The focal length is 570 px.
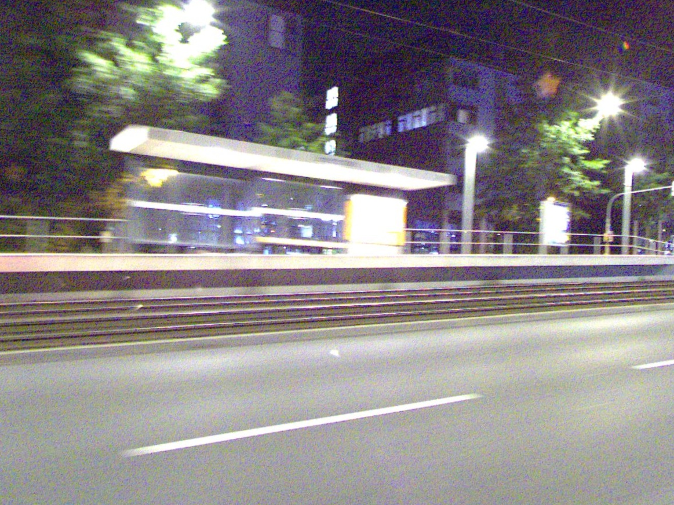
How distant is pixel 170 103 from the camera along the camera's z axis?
947 inches

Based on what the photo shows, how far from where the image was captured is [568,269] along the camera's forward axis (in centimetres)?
2399

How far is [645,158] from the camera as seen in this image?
4881 centimetres

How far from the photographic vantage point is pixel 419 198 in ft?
190

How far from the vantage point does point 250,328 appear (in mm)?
8717

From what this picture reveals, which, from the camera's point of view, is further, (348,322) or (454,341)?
(348,322)

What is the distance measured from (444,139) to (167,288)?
1765 inches

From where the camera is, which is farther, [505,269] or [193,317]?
[505,269]

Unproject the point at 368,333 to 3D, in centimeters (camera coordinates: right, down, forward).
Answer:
(44, 112, 826)

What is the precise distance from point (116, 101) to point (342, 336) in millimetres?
19581

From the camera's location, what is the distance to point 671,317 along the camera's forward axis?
35.8ft

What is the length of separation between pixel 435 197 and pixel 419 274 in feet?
123

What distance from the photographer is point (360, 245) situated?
65.1ft

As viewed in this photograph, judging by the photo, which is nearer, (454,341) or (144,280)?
(454,341)

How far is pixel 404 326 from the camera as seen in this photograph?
29.2 feet

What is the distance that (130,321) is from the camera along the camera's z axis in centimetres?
920

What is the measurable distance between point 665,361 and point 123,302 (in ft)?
29.9

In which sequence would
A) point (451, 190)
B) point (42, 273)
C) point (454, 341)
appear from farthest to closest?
point (451, 190)
point (42, 273)
point (454, 341)

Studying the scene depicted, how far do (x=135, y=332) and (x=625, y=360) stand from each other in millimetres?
6332

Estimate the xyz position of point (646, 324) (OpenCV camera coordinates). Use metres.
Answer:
(5.15, 1.15, 9.96)

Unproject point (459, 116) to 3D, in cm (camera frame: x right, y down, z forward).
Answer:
(1229, -1317, 5809)

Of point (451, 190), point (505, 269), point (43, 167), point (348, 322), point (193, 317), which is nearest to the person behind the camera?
point (348, 322)

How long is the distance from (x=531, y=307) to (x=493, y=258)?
9.49 m
